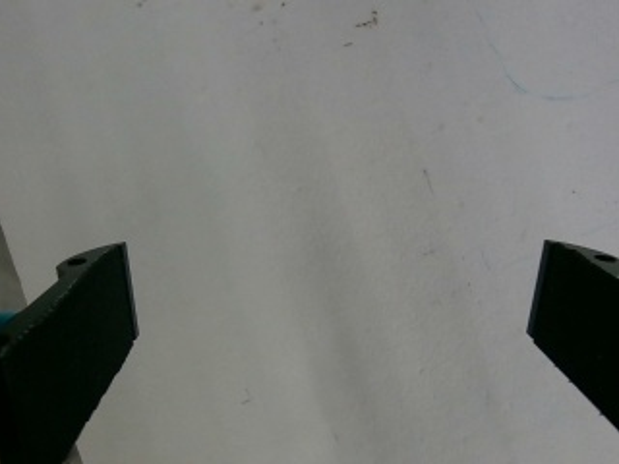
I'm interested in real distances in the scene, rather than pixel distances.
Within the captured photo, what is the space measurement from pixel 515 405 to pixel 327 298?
118 mm

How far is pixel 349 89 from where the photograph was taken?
0.788 ft

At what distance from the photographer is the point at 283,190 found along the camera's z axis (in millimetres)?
237

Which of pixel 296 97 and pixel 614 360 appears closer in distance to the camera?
pixel 614 360

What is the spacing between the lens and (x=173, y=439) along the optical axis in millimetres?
229

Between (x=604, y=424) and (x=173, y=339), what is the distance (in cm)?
24.1

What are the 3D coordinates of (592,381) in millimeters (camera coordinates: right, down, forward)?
(54, 28, 82)

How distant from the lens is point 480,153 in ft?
0.790

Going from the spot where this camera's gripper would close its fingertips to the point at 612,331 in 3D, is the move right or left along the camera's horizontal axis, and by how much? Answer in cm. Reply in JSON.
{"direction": "right", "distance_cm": 5.2}

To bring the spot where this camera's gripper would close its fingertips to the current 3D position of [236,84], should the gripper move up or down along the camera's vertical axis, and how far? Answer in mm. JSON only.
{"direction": "up", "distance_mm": 91}

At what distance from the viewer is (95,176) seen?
235mm

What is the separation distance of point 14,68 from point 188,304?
174 millimetres

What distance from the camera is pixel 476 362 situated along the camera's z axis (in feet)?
0.774

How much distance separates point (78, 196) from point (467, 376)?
24.1 centimetres

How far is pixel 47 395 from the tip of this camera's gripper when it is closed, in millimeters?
68

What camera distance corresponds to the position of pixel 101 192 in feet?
0.769

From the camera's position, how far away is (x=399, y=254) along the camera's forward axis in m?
0.237

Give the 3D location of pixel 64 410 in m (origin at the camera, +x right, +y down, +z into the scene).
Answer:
(-0.042, 0.031, 0.069)

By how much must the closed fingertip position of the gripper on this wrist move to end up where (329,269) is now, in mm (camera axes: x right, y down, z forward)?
(9, 15, 123)

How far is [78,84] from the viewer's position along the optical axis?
0.778 feet

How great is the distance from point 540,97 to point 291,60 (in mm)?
142

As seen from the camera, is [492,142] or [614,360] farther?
[492,142]

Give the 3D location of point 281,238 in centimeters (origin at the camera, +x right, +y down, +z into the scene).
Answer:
(-1.6, 0.4, 23.6)

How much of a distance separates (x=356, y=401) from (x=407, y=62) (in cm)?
19.2
